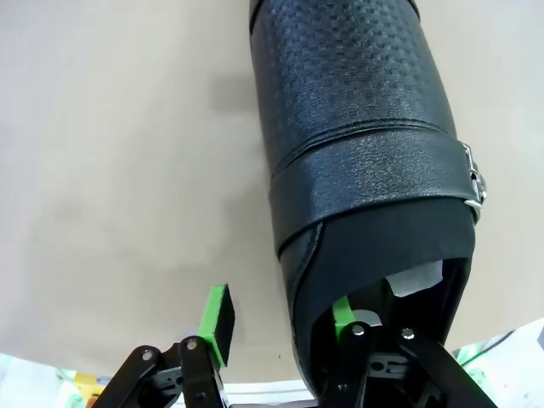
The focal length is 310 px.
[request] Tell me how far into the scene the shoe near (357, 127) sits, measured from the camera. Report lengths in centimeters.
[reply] 8.8 cm
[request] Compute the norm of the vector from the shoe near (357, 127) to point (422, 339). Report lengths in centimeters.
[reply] 7.4 cm
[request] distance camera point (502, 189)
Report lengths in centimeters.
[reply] 18.2 cm
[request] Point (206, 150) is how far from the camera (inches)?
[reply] 6.3 in
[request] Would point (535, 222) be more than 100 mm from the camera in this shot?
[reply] yes
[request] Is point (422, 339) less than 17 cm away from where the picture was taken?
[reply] yes
